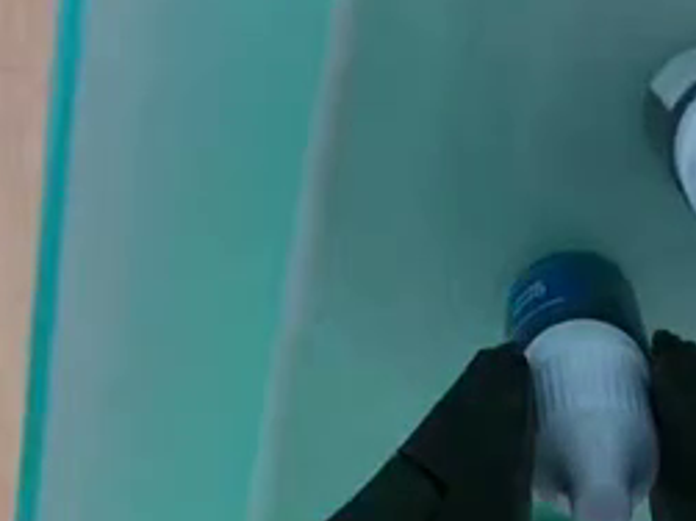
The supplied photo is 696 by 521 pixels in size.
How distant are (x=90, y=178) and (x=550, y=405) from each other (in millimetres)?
78

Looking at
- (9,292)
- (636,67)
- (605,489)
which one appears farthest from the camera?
(9,292)

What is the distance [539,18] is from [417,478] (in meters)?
0.072

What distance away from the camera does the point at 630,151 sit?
0.121 m

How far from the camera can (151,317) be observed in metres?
0.144

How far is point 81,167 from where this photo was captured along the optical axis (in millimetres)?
138

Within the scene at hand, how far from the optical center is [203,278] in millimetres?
141

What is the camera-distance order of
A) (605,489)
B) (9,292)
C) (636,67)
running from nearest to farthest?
(605,489) → (636,67) → (9,292)

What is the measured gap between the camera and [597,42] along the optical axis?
0.118 metres

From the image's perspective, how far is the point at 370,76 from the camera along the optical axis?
0.126 m

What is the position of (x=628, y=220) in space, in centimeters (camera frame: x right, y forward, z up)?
(4.0, 12.5, 0.6)

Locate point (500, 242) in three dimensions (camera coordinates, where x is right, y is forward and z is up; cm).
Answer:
(2.2, 12.9, 0.3)

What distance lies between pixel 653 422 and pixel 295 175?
0.065 meters

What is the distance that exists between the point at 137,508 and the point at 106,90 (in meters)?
0.069

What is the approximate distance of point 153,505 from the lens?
15.6 centimetres

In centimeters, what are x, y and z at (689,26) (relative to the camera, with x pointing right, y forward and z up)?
(4.6, 11.5, 3.2)

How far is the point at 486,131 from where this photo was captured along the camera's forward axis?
0.124m

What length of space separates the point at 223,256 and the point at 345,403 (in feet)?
0.098

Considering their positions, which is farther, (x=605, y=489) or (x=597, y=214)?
(x=597, y=214)

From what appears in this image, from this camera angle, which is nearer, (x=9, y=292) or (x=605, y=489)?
(x=605, y=489)

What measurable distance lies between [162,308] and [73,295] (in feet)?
0.044

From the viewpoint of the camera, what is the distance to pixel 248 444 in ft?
0.492
